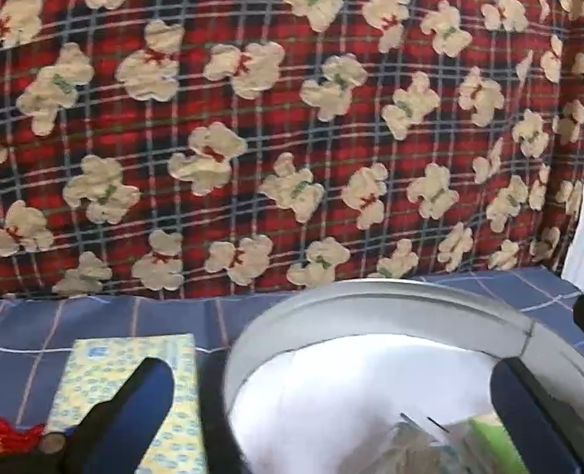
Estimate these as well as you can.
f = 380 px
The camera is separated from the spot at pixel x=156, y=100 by 322 mm.
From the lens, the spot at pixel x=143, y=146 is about 336 mm away.
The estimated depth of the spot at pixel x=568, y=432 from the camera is 61 mm.
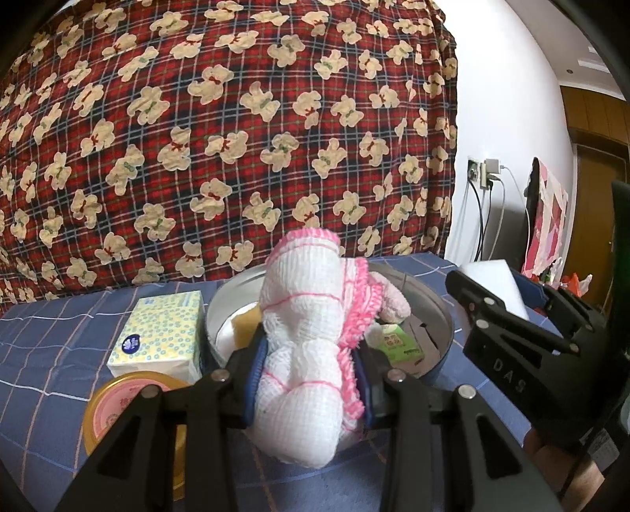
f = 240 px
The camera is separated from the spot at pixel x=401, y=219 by 549 mm.
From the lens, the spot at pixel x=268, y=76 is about 324 mm away.
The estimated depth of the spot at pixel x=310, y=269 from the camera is 98 mm.
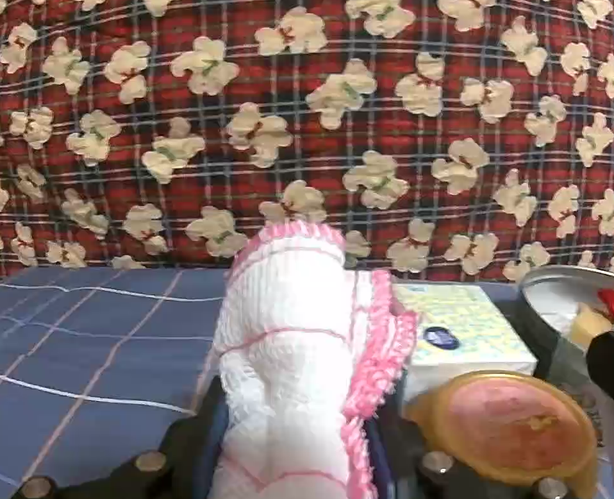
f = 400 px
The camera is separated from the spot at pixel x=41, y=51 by 383 mm.
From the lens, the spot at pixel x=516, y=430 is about 161 mm away.
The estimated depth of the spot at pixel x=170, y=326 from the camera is 354 mm.
